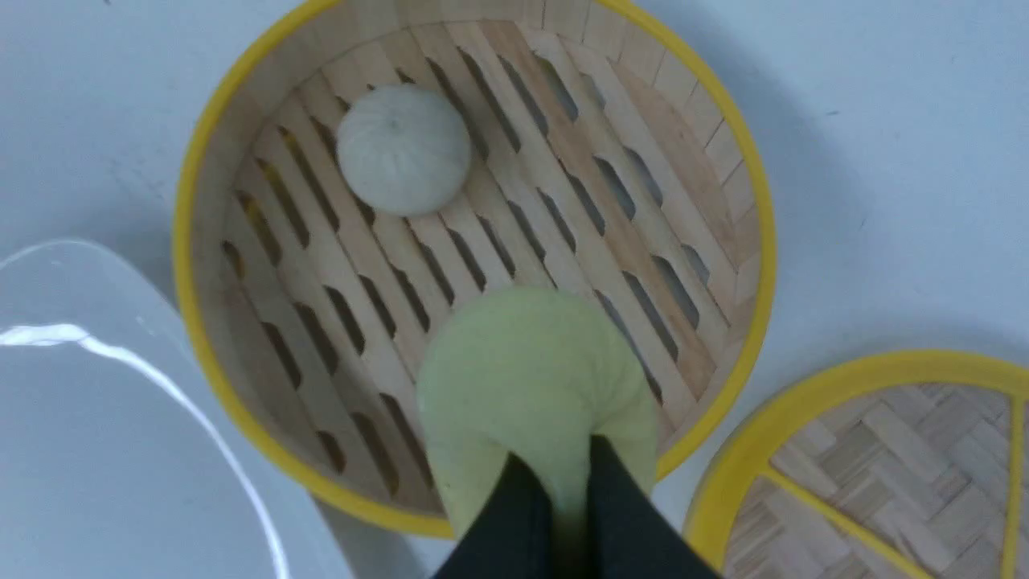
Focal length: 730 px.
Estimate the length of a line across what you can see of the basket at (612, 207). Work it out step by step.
Actual size ≈ 21.8 cm
Edges: (175, 268), (773, 268)
Size in the image = 773 - 175 = 598 px
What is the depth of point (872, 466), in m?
0.29
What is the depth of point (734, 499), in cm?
29.7
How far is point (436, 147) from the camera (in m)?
0.28
